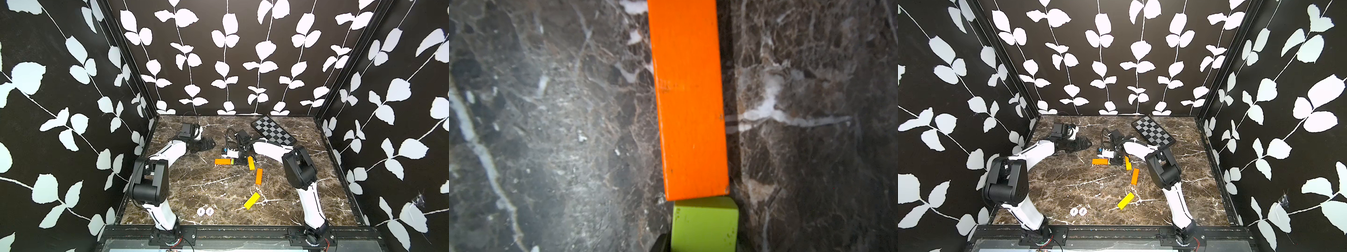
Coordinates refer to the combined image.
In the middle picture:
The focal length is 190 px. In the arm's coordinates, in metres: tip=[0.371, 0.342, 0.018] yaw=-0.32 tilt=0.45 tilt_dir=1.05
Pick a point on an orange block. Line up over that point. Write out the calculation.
Orange block: pixel (688, 85)
Spot straight below the gripper: (701, 241)
Offset right in the image ≈ -0.007 m
Offset up in the image ≈ 0.070 m
Image right, in the arm's axes = (cos(yaw), sin(yaw)) = (cos(-0.32), sin(-0.32)) = (0.949, -0.315)
Image up, in the arm's axes = (-sin(yaw), cos(yaw)) = (0.315, 0.949)
Move = offset right × image right + offset up × image up = -0.007 × (0.949, -0.315) + 0.070 × (0.315, 0.949) = (0.015, 0.069) m
Target = tip + move = (0.371, 0.342) + (0.015, 0.069) = (0.386, 0.411) m
Distance to move = √(0.015² + 0.069²) = 0.071 m
Lined up before the move (within 0.02 m)? 0.071 ≥ 0.02, so no
